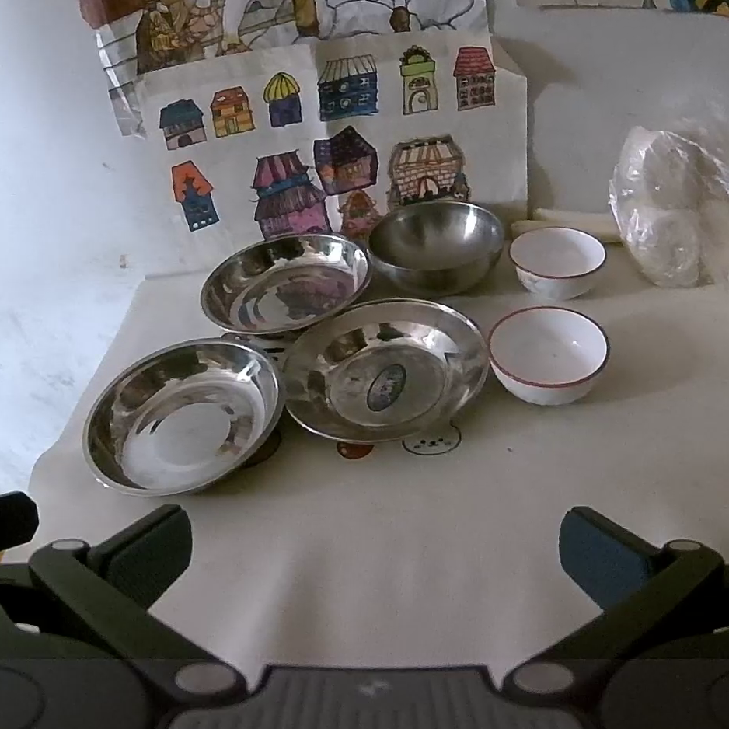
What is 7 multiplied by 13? 91
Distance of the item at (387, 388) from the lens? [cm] 45.3 cm
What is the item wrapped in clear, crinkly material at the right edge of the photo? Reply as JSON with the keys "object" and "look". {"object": "plastic-wrapped bundle", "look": "whitish, rounded shapes inside clear crinkled plastic"}
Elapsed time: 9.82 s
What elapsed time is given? 9.82 s
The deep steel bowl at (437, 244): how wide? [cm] 12.5 cm
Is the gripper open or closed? It is open.
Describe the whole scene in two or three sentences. Several shiny metal dishes and two white bowls with reddish rims sit on a pale covered surface. Behind them, sheets with colourful drawings of houses are up against a white wall, and a plastic-wrapped bundle is at the right. Dark gripper fingers show at the bottom of the view.
